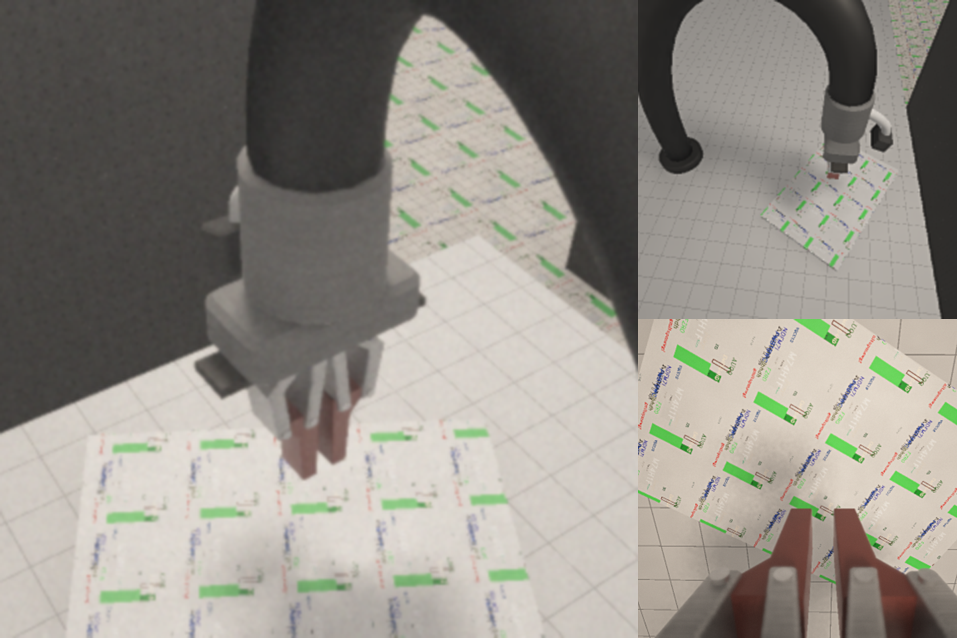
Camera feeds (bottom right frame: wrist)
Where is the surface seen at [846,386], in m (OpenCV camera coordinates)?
(0.030, -0.056, 0.145)

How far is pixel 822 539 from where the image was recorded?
0.606ft

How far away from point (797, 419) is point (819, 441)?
0.065 feet

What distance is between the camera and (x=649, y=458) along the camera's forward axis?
0.570 feet

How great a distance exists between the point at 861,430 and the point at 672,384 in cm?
12.1

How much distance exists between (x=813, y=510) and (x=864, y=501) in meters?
0.04

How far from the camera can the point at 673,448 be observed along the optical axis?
170 mm

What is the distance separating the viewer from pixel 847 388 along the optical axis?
0.14 meters

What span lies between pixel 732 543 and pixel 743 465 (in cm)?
7.3

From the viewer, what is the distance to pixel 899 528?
17.5cm

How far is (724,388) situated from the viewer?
152 millimetres

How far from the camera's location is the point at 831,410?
15.1 cm

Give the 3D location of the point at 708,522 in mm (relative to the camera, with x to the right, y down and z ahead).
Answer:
(-66, 33, 188)

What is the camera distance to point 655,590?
230 millimetres

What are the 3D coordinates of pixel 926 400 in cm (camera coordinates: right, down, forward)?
(8.0, -4.8, 14.3)

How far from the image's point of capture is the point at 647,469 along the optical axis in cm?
17.7
